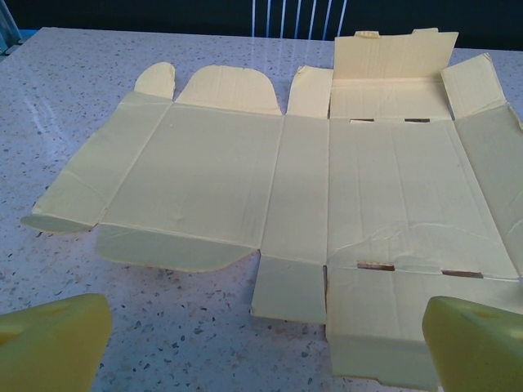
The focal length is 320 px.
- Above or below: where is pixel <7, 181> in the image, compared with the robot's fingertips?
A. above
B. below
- A
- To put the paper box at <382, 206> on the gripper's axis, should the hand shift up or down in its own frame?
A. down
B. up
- A
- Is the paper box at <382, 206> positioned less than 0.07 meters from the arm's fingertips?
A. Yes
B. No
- B
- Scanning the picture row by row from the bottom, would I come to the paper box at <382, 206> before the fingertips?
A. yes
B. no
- B
